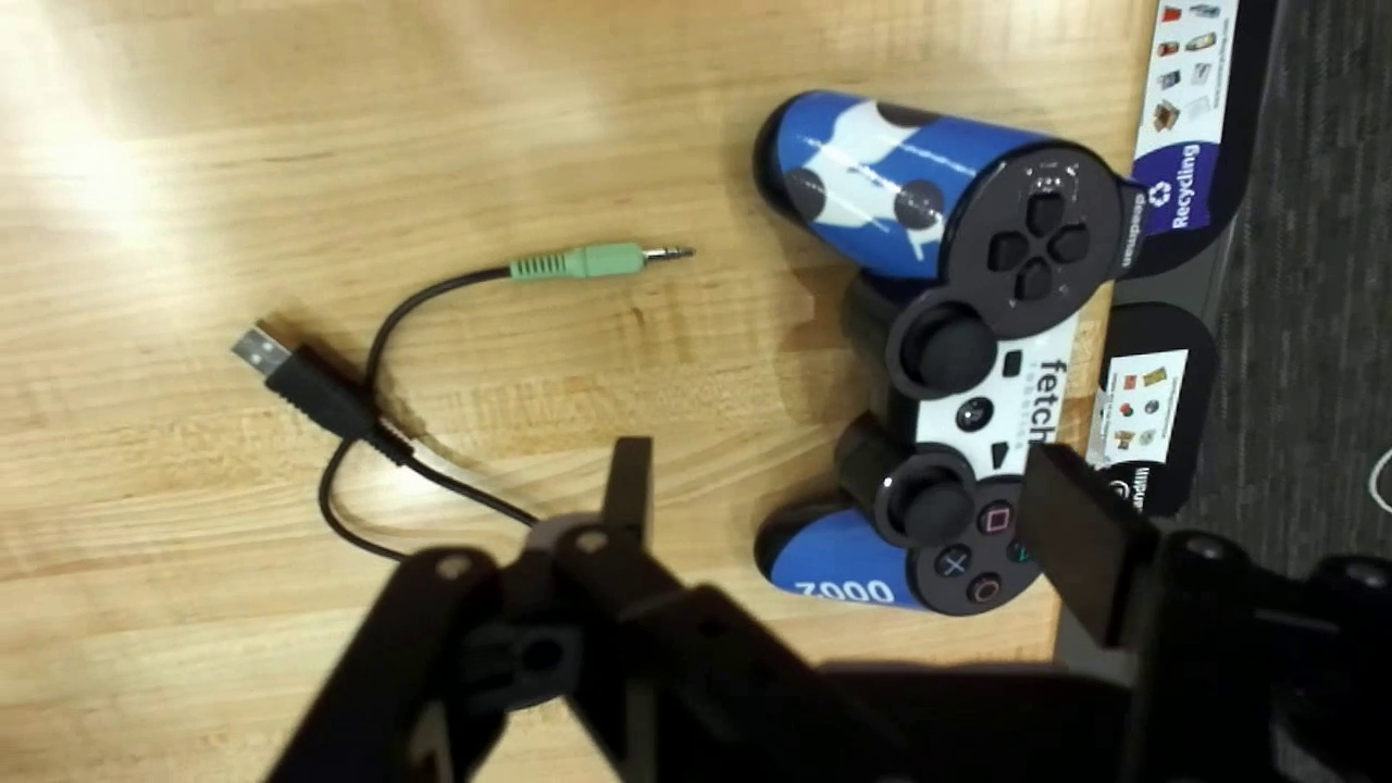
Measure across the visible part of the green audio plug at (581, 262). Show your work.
Physical span ≈ 5.1 cm
Endpoints: (507, 269), (691, 252)
Apparent span = √((691 − 507)² + (269 − 252)²) = 185 px
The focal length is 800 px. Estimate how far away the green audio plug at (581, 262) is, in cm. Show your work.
Distance from the camera = focal length × physical span / apparent span = 800 × 5.1 / 185 = 22.1 cm
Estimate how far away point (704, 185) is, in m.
0.220
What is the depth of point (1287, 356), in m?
1.444
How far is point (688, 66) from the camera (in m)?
0.206
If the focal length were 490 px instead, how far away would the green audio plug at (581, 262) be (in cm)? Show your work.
Distance from the camera = focal length × physical span / apparent span = 490 × 5.1 / 185 = 13.5 cm
